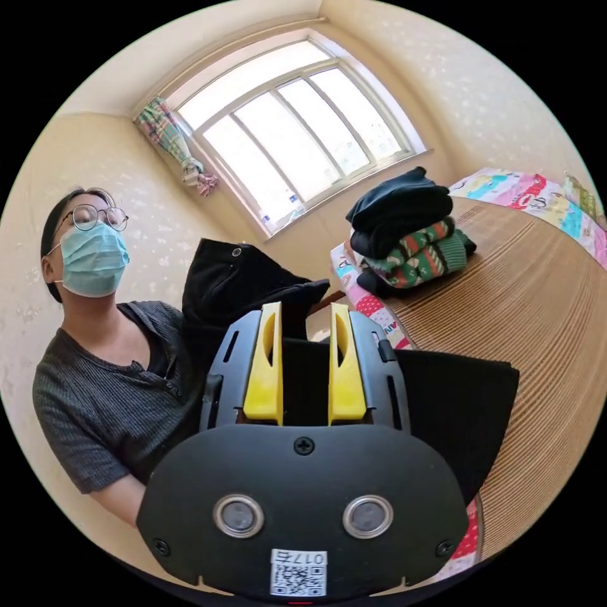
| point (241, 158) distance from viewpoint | 1.33 m |
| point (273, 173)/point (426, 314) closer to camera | point (426, 314) |
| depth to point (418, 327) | 0.42 m |
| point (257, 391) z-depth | 0.07 m |
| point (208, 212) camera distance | 1.48 m |
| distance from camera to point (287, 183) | 1.46 m |
